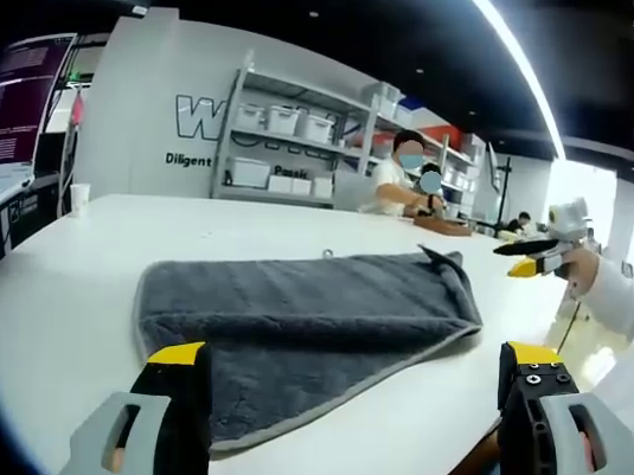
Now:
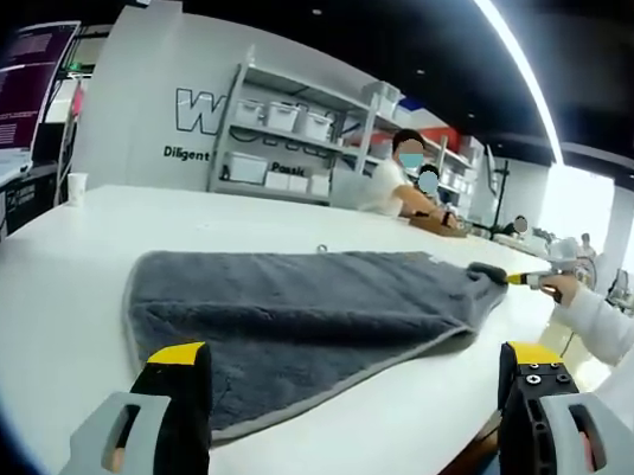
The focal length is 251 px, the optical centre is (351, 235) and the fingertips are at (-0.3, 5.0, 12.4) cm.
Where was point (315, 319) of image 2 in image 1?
[324, 326]
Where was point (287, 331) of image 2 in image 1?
[297, 339]
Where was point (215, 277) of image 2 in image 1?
[222, 287]
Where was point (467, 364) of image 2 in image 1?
[473, 365]
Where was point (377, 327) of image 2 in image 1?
[385, 332]
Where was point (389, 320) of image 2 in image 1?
[396, 324]
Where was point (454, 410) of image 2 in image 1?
[461, 411]
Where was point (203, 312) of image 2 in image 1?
[213, 323]
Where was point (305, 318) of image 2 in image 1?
[314, 326]
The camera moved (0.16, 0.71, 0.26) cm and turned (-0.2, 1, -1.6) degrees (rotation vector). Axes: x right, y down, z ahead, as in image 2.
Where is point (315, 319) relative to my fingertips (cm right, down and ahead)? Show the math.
In image 1: (324, 326)
Lens distortion: small
Corrected for the turn = (324, 326) rotated by (0.2, -1, 1.6) degrees = (317, 324)
Shift in y = 324 - 319 = 5 px, too small to triangulate
Depth by eye ≈ 23.3 cm
Right of the camera ≈ -3.5 cm
Down from the camera ≈ 8.1 cm
From the fingertips = (right, down, depth) - fingertips = (-3.5, 8.1, 23.3) - (-0.3, 5.0, 12.4) = (-3.2, 3.1, 10.9) cm
Between the fingers? no
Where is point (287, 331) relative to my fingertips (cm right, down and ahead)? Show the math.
In image 1: (297, 339)
Lens distortion: small
Corrected for the turn = (297, 339) rotated by (0.2, -1, 1.6) degrees = (290, 337)
Shift in y = 337 - 331 = 6 px, too small to triangulate
Depth by eye ≈ 22.1 cm
Right of the camera ≈ -6.1 cm
Down from the camera ≈ 9.0 cm
From the fingertips = (right, down, depth) - fingertips = (-6.1, 9.0, 22.1) - (-0.3, 5.0, 12.4) = (-5.8, 4.0, 9.7) cm
Between the fingers? no
